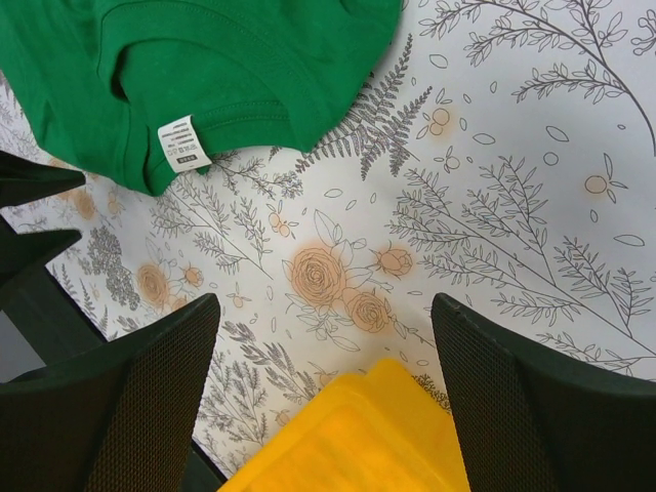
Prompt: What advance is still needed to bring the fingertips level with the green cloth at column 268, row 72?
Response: 5 in

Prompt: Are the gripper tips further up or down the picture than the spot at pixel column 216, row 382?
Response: up

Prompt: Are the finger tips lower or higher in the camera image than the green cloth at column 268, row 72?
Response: lower

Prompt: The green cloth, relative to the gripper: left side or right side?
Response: left

